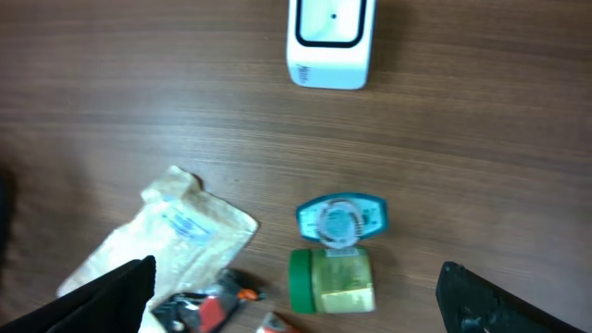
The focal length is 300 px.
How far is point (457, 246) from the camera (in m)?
0.336
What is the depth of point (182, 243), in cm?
36.9
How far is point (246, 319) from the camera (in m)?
0.369
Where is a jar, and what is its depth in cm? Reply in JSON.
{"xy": [331, 289], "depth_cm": 29.0}
